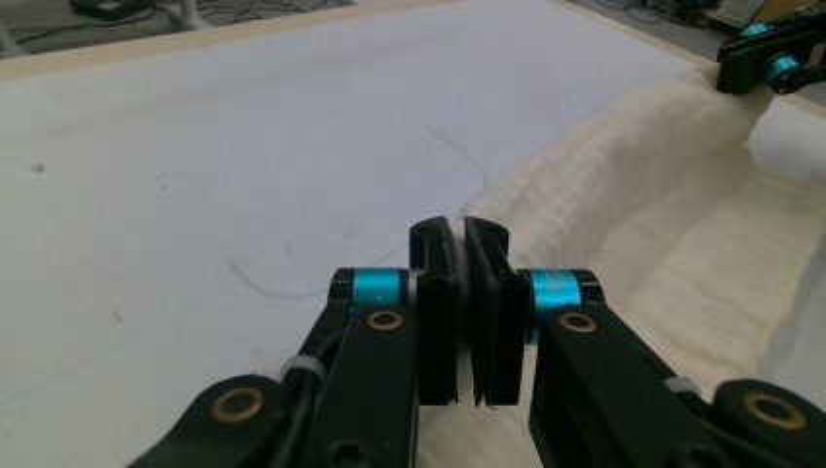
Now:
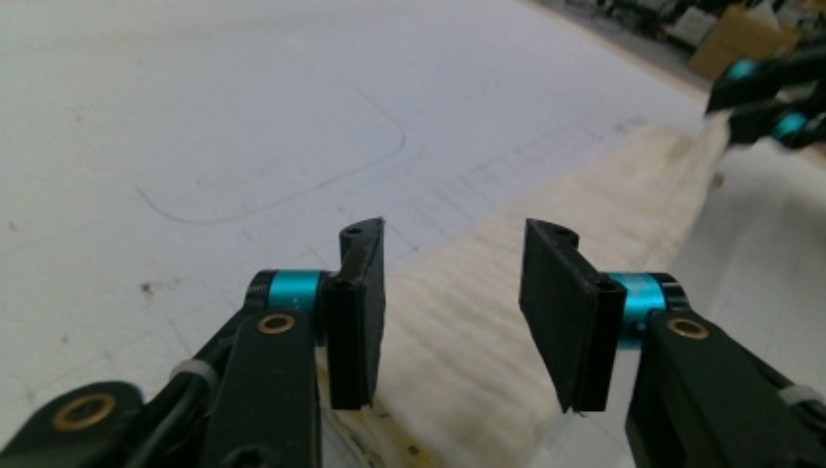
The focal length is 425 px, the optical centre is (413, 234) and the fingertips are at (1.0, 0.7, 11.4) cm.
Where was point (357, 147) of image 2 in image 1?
[438, 193]
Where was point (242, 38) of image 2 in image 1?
[306, 81]
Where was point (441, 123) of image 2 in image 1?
[517, 156]
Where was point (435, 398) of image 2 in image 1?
out of view
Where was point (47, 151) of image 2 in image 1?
[139, 226]
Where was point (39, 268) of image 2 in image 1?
[147, 362]
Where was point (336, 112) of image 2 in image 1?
[410, 154]
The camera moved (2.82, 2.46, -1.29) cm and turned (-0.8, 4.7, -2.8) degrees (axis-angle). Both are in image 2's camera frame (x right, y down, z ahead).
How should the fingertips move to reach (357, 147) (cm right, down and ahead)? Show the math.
Same point in image 1: (438, 193)
Lens distortion: small
Without the rotation = (438, 193) rotated by (0.8, -4.7, 2.8) degrees = (405, 187)
Shift in x = 405 - 357 = 48 px
Pixels from centre = 405 - 413 = -8 px
Depth = (focal length × move right - pixels from centre × move ahead) / shift = (425 × 2.82 - (-8) × (-1.29)) / 48 = (1198.5 - 10.32) / 48 = 1188.18 / 48 = 24.8 cm
Right of the camera = (x - centre x) × depth / focal length = (357 - 413) × 24.8 / 425 = -3.3 cm
Down from the camera = (y - centre y) × depth / focal length = (147 - 234) × 24.8 / 425 = -5.1 cm
From the fingertips = (right, down, depth) - fingertips = (-3.3, -5.1, 24.8) - (1.0, 0.7, 11.4) = (-4.3, -5.8, 13.4) cm
Would the fingertips close on that exact spot? no
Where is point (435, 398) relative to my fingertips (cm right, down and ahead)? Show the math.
Same point in image 1: out of view, so can't triangulate
Depth by eye ≈ 12.8 cm
Right of the camera = (x - centre x) × depth / focal length = (435 - 413) × 12.8 / 425 = 0.7 cm
Down from the camera = (y - centre y) × depth / focal length = (398 - 234) × 12.8 / 425 = 4.9 cm
From the fingertips = (right, down, depth) - fingertips = (0.7, 4.9, 12.8) - (1.0, 0.7, 11.4) = (-0.3, 4.2, 1.4) cm
Would the fingertips close on that exact spot? no
